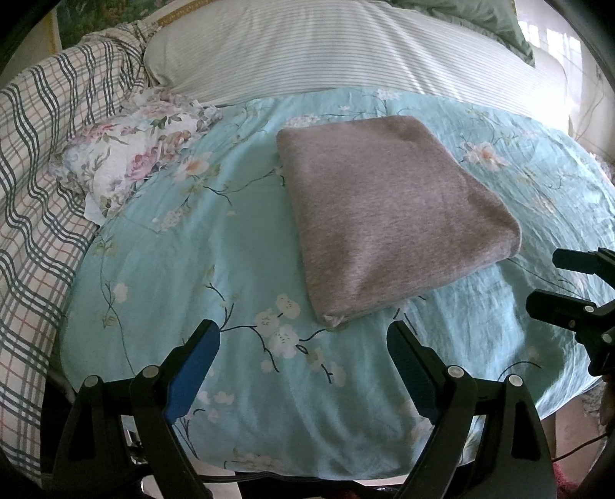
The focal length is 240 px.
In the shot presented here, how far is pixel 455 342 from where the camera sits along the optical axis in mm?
164

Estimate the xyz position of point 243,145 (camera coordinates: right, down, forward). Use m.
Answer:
(-0.115, -0.223, 0.416)

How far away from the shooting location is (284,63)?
0.462m

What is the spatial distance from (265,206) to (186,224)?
11.8 centimetres

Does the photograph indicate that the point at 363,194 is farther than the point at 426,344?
Yes

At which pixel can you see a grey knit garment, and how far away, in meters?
[388,215], 0.216 meters

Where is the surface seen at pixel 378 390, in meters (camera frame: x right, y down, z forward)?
(0.058, 0.101, 0.157)

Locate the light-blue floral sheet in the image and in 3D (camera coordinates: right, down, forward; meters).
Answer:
[215,269], at (-0.095, 0.011, 0.249)

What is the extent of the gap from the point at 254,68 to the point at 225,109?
14.7 centimetres

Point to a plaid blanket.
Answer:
(42, 200)

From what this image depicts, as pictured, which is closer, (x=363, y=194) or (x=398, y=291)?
(x=398, y=291)

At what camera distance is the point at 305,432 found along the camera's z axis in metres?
0.146

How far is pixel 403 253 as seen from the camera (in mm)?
192

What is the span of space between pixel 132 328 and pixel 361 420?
255mm

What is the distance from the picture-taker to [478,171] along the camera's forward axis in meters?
0.254

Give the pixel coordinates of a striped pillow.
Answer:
(327, 50)

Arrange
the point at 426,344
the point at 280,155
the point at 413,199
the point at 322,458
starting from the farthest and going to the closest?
the point at 280,155 → the point at 413,199 → the point at 426,344 → the point at 322,458

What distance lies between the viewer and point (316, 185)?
0.845 feet

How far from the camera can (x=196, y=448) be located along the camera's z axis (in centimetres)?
14.2

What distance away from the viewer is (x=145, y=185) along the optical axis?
0.413 meters

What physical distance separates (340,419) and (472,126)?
52.5 cm
